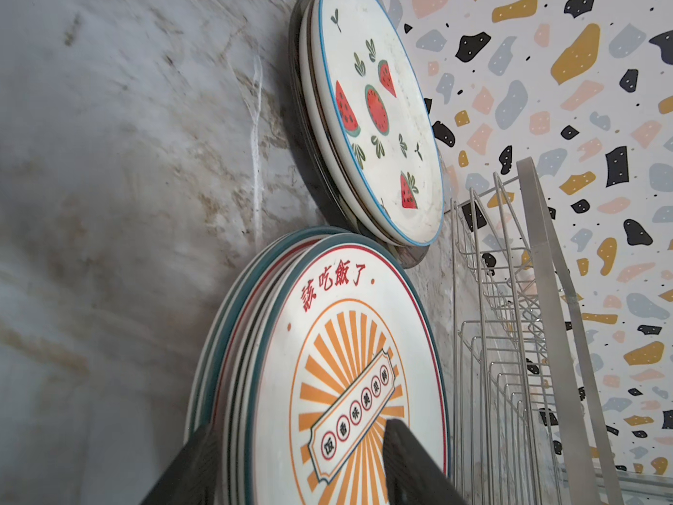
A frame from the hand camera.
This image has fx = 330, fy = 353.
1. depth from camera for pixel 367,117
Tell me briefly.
It's 26.2 cm away.
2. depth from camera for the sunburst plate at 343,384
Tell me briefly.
It's 17.5 cm away.
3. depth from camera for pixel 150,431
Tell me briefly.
It's 11.6 cm away.
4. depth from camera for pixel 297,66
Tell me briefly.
It's 20.4 cm away.
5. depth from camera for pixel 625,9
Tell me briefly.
It's 43.2 cm away.
